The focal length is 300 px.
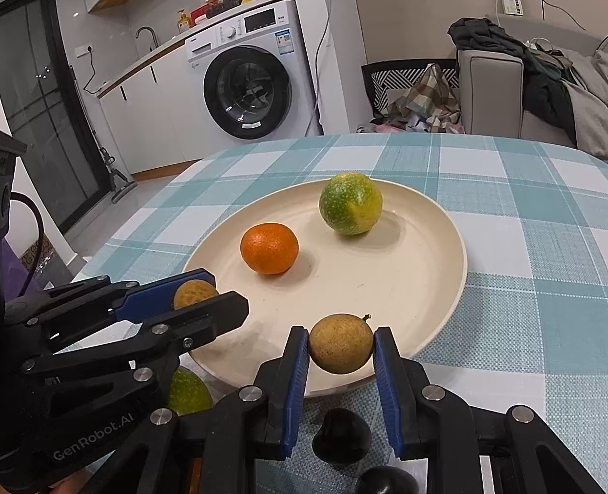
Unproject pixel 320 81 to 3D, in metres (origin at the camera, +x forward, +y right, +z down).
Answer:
(1.254, 0.055, -0.779)

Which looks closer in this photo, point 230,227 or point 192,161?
point 230,227

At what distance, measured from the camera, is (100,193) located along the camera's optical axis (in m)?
2.088

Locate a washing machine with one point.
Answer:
(253, 73)

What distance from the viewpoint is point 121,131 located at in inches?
77.56

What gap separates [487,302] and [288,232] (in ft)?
0.490

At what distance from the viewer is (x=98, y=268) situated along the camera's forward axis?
34.5 cm

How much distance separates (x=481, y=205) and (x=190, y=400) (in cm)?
27.0

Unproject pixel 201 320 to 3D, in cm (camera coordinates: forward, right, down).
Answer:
(12.1, -4.5, 3.1)

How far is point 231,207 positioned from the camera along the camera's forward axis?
0.358m

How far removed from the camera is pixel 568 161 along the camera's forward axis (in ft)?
0.873

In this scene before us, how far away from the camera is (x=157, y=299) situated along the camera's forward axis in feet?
0.504

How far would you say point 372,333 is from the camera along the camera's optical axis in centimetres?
11.0

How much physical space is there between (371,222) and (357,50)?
158.6cm

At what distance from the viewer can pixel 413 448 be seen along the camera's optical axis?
0.184 feet

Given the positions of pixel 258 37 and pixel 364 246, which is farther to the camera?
pixel 258 37

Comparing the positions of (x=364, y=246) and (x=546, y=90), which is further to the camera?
(x=546, y=90)

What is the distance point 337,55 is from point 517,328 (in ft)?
4.550
